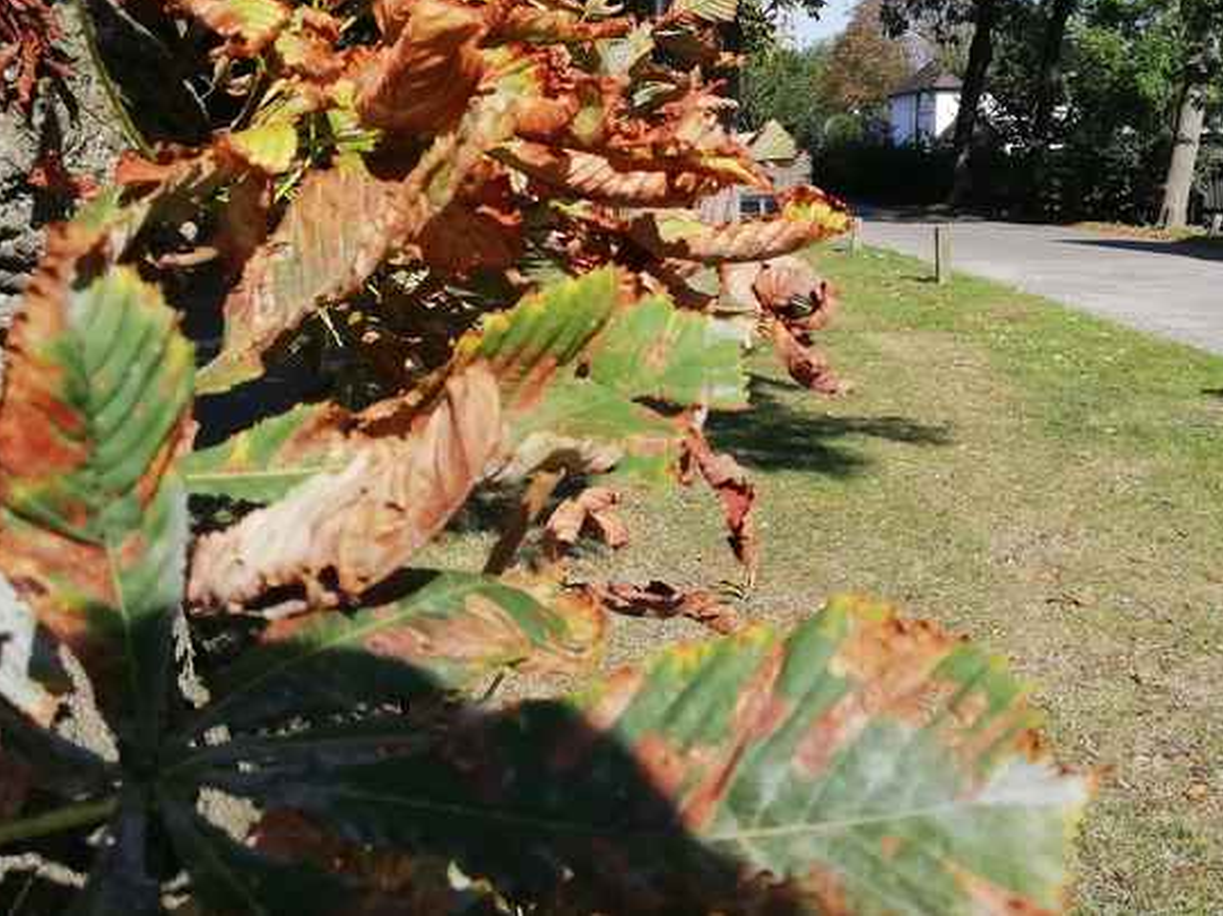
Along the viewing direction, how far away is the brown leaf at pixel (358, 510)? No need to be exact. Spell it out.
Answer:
five hundred ninety-six millimetres
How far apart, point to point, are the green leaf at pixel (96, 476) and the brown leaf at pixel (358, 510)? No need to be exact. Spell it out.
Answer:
seventy-five millimetres
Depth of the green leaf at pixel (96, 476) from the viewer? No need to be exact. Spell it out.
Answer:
five hundred eighty millimetres
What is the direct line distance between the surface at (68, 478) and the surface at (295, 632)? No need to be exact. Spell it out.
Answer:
seventy-nine millimetres
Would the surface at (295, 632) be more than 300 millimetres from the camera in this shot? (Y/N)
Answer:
Y
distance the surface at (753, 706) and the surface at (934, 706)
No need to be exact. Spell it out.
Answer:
fifty-two millimetres
